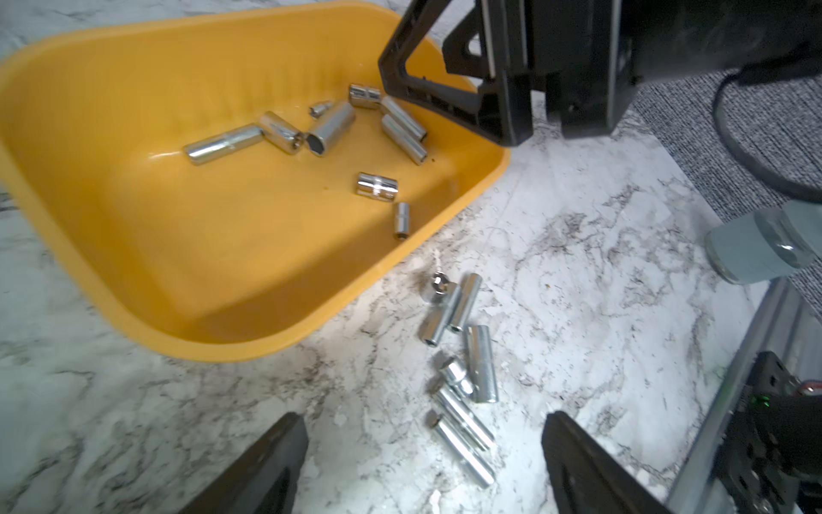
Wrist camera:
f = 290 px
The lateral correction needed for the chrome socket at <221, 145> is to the left.
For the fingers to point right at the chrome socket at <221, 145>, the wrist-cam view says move up.
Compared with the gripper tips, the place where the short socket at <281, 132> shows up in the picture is higher.
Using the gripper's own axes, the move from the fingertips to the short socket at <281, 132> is 9.4 cm left, 7.2 cm up and 14.9 cm forward.
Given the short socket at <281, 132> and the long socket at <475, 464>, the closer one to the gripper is the long socket.
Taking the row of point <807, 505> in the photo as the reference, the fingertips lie above it.
